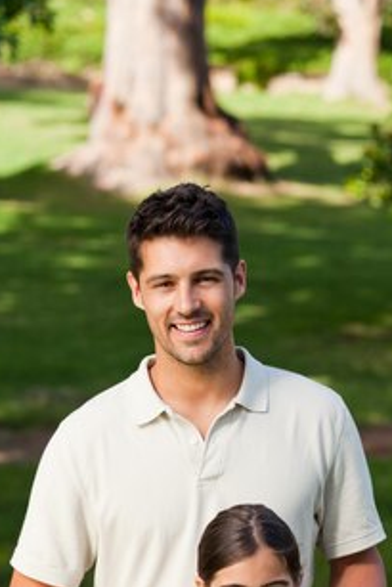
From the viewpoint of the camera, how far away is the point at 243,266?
679 centimetres

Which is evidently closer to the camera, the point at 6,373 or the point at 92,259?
the point at 6,373

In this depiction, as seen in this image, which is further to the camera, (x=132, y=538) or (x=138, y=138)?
(x=138, y=138)

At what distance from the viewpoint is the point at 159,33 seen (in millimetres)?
57568

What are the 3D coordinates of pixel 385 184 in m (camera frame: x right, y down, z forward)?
(2.03, -1.17, 35.63)

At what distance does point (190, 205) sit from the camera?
260 inches

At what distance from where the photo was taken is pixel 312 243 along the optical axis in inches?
2094

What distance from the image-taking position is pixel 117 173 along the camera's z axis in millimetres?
58919

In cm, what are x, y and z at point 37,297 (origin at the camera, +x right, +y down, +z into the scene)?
(-215, 5, 4494)

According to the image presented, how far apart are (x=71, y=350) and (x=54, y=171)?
23320 mm

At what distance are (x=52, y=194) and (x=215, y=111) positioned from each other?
3.25 meters

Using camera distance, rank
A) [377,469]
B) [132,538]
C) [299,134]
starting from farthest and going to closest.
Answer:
1. [299,134]
2. [377,469]
3. [132,538]

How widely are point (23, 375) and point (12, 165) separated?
32306mm

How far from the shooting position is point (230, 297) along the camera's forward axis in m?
6.66

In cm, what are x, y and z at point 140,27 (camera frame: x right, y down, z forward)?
(-96, -461, 5757)

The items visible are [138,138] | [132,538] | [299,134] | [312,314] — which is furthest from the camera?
[299,134]

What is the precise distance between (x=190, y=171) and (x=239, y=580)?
5250cm

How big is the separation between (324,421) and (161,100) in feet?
168

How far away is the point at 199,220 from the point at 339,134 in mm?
72984

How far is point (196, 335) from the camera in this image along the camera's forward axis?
6614mm

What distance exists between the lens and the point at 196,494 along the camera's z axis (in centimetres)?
659

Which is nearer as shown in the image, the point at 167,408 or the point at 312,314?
the point at 167,408

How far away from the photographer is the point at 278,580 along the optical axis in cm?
624
